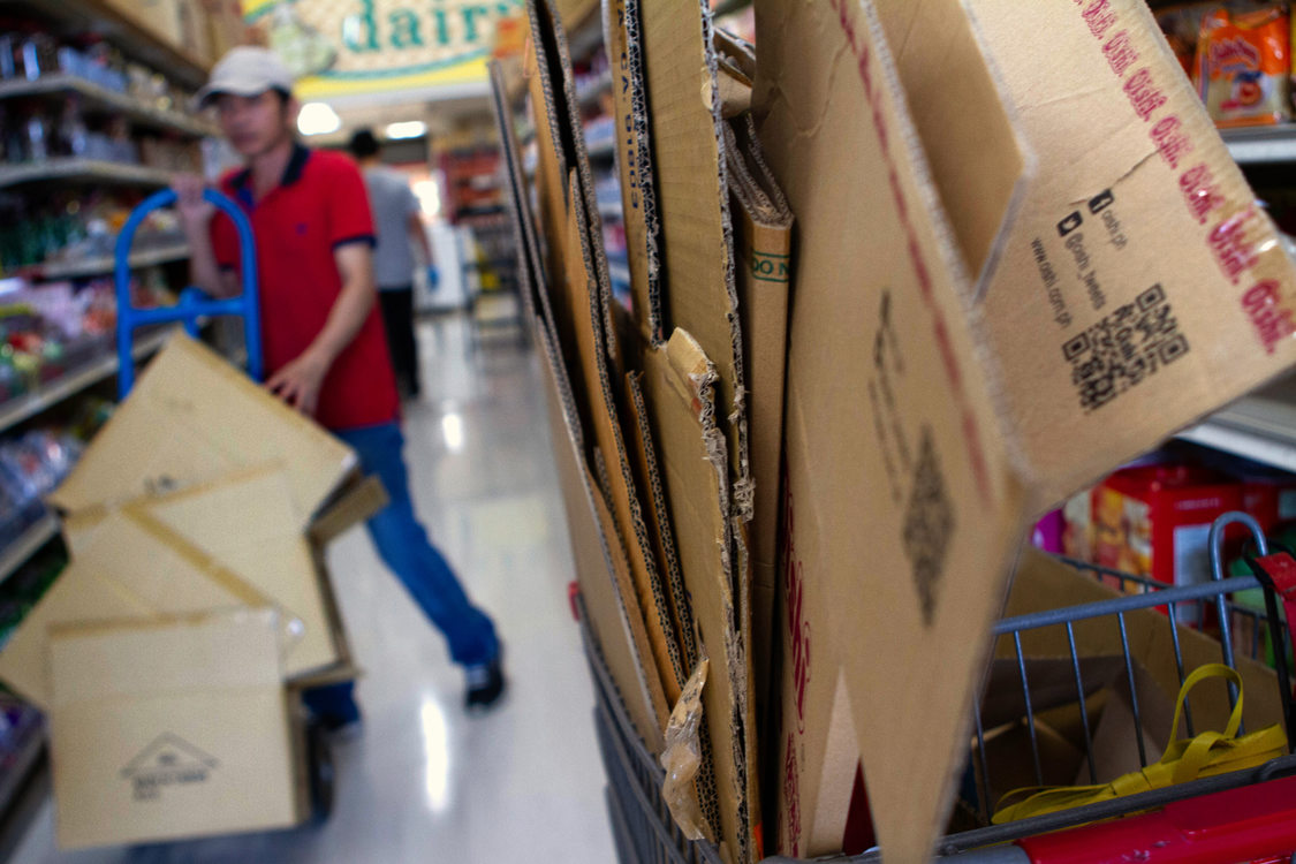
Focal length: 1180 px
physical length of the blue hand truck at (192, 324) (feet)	4.1
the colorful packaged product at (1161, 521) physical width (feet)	0.8
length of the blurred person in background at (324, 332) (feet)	4.9
